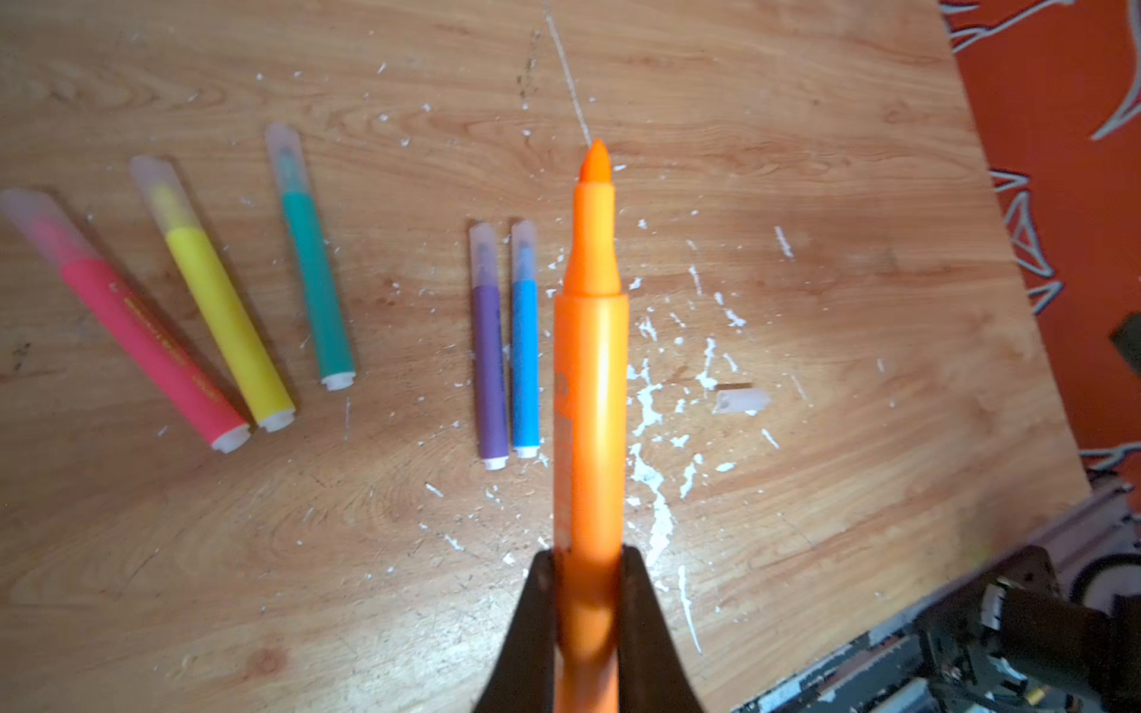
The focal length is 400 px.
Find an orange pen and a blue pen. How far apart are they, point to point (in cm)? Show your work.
Orange pen: pixel (592, 305), depth ≈ 7.6 cm
Blue pen: pixel (525, 290), depth ≈ 24.5 cm
Difference in the image plane ≈ 4.3 cm
Depth difference = 24.5 − 7.6 = 16.9 cm
Distance = √(difference in the image plane² + depth difference²) = √(4.3² + 16.9²) = 17.4 cm
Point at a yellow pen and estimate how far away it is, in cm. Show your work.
Pixel: (188, 241)
Edge pixels: (145, 156), (282, 427)
Apparent span = √((282 − 145)² + (427 − 156)²) = 304 px
Real span ≈ 13.6 cm
Distance = focal length × real span ÷ apparent span = 400 × 13.6 ÷ 304 = 17.9 cm
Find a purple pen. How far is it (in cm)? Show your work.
Pixel: (485, 268)
Edge pixels: (479, 223), (495, 469)
Apparent span = √((495 − 479)² + (469 − 223)²) = 247 px
Real span ≈ 13.5 cm
Distance = focal length × real span ÷ apparent span = 400 × 13.5 ÷ 247 = 21.9 cm
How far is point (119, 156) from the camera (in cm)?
19.5
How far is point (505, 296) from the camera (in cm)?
25.3
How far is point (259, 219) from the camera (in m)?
0.211
